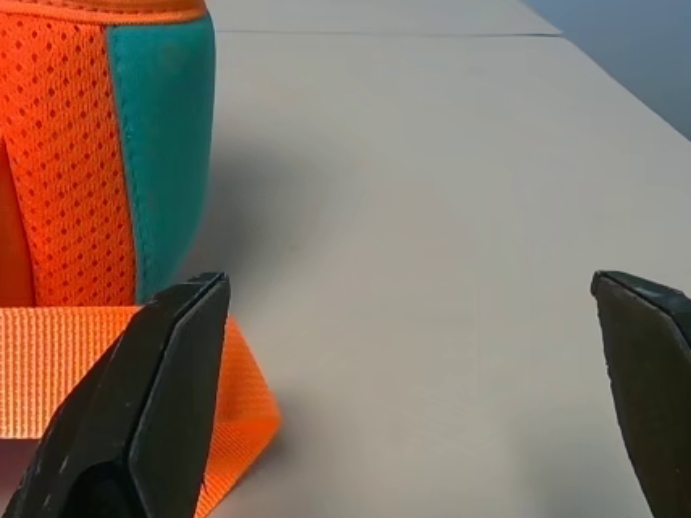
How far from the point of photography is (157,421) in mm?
85

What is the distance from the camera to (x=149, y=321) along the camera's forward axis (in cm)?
9.9

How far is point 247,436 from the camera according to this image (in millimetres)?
162

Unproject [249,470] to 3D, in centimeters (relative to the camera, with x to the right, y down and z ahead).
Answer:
(-2.5, 5.6, 16.8)

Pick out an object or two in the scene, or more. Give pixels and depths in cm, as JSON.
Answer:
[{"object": "strap", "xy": [18, 373], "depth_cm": 12.5}]

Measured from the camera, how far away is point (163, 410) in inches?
3.48

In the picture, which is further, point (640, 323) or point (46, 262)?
point (46, 262)

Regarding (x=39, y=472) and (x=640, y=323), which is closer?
(x=39, y=472)

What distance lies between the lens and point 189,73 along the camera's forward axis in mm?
158

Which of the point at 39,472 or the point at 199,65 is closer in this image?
the point at 39,472

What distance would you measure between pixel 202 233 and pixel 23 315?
0.404ft

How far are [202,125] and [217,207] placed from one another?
0.297ft

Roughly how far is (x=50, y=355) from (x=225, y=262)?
0.108 meters

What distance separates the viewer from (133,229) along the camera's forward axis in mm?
159

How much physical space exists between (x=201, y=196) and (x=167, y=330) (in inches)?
3.60

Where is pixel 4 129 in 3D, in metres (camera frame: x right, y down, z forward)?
(-0.073, -0.028, 0.137)

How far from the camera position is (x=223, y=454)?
162mm

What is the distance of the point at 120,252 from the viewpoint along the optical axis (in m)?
0.159
